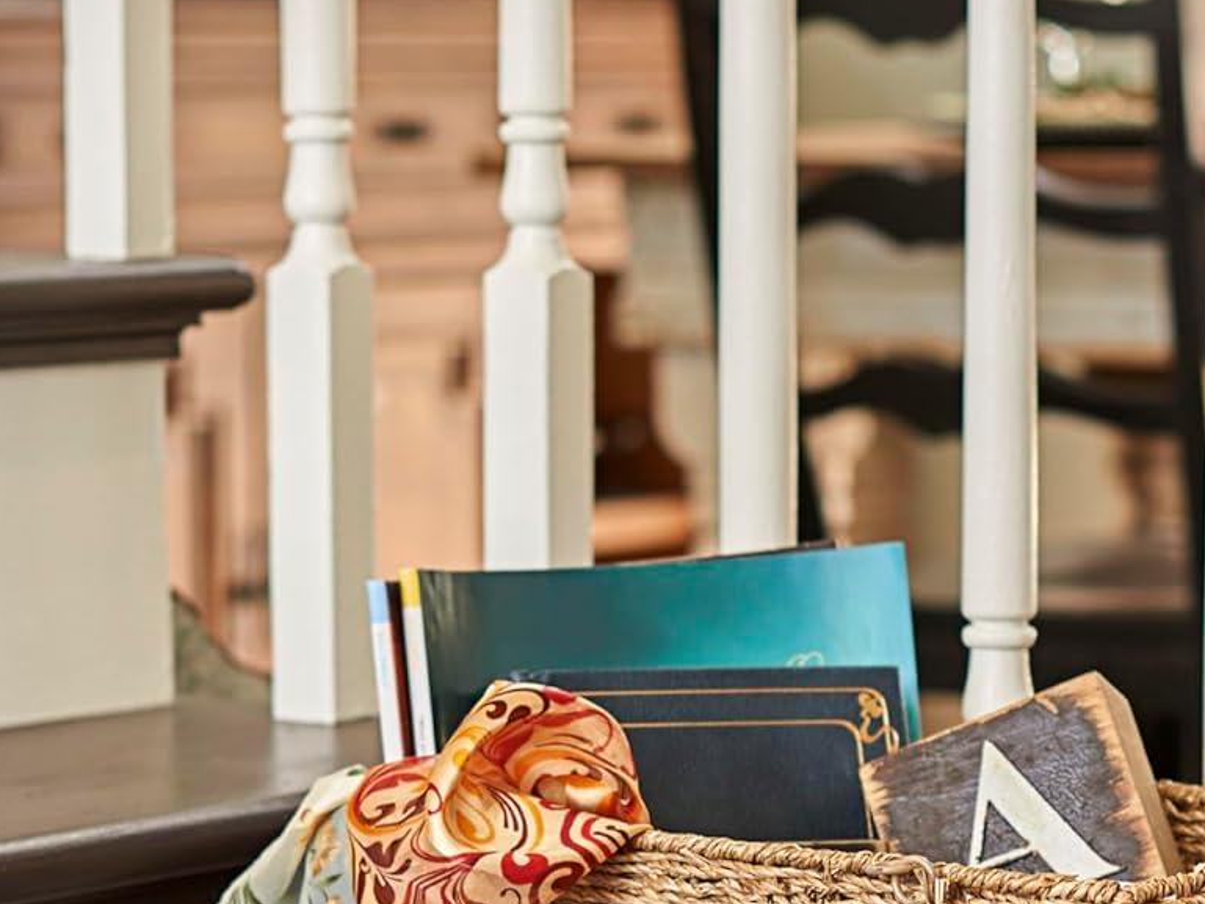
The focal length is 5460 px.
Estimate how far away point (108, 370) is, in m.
2.23
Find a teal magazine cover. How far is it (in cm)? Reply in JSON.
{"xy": [666, 621], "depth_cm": 203.4}
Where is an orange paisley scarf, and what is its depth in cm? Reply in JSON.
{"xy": [484, 837], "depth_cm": 189.4}
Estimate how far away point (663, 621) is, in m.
2.03
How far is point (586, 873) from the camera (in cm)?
190.9
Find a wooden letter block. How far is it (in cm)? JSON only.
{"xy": [1030, 790], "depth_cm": 193.7}
